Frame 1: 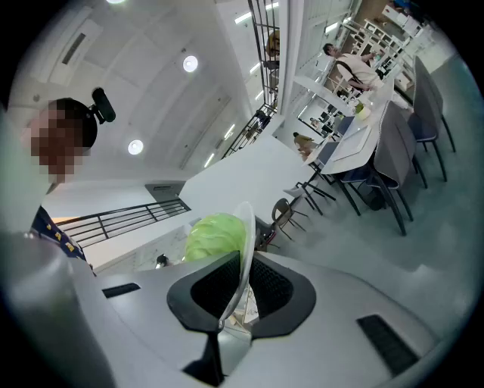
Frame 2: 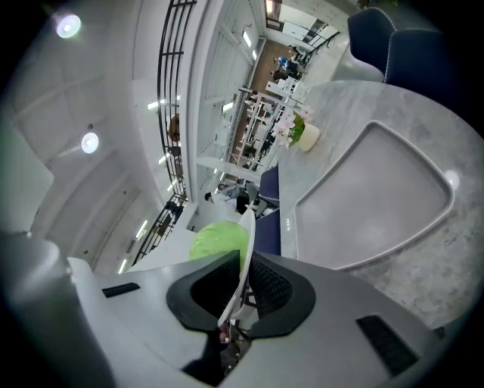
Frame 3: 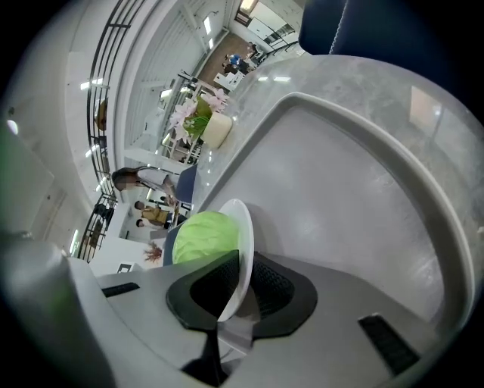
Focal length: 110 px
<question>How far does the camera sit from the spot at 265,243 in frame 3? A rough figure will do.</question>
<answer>The camera is 0.1 m from the spot at 265,243 in frame 3.</answer>
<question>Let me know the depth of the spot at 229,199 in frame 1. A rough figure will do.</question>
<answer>About 3.7 m from the camera.</answer>
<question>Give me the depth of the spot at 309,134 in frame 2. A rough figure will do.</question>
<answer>About 0.4 m.</answer>
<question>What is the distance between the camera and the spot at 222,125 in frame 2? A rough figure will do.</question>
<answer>I'd estimate 2.6 m.</answer>
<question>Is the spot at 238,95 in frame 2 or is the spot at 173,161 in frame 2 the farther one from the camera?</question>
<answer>The spot at 173,161 in frame 2 is farther.</answer>
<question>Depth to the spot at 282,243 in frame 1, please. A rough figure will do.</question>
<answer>Roughly 2.4 m.</answer>
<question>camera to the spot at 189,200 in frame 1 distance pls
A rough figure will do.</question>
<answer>Around 4.1 m.</answer>
